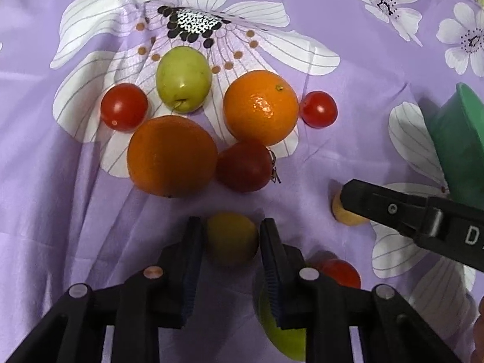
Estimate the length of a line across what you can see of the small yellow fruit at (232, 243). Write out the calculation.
Real span ≈ 2.6 cm
Endpoints: (230, 211), (234, 267)
Apparent span = √((234 − 230)² + (267 − 211)²) = 56 px
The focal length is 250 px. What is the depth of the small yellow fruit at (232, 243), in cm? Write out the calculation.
Depth = focal length × real span / apparent span = 250 × 2.6 / 56 = 11.6 cm
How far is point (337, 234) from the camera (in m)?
0.147
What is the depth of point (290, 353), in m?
0.087
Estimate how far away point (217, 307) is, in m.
0.108
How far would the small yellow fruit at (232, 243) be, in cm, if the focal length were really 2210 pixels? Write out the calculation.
Depth = focal length × real span / apparent span = 2210 × 2.6 / 56 = 102.6 cm
